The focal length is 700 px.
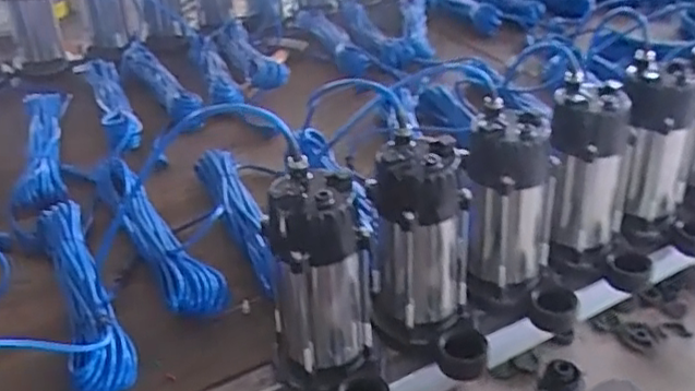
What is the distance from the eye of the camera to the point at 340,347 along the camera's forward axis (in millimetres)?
750

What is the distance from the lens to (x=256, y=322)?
2.797 ft

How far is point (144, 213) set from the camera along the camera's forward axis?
0.920m

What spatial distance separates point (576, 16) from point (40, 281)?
121.2cm

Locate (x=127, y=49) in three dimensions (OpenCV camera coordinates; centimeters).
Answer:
(-44.3, -29.3, 139.7)

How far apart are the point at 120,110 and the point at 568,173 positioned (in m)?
0.717

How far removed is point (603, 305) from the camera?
35.62 inches

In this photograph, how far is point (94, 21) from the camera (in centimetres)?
141.2

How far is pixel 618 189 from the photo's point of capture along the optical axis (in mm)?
861

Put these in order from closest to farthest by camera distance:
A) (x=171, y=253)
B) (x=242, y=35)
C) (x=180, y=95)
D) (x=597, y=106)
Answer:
(x=597, y=106), (x=171, y=253), (x=180, y=95), (x=242, y=35)

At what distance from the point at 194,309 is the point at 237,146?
43.2 centimetres

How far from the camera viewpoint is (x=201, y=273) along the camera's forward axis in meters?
0.851

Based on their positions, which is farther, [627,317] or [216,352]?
[627,317]

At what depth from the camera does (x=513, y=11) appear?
1555 millimetres

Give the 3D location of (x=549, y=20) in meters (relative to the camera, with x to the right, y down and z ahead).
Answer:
(0.448, -0.389, 1.527)

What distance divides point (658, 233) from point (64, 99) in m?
1.009

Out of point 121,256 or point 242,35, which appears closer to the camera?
point 121,256

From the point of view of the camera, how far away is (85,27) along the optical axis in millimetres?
1475

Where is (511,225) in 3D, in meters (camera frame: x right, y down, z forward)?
(0.189, 0.035, 0.802)

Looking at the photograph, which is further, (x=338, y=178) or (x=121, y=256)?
(x=121, y=256)

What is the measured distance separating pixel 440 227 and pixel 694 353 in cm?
134.5

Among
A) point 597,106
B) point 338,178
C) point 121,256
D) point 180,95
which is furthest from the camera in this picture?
point 180,95
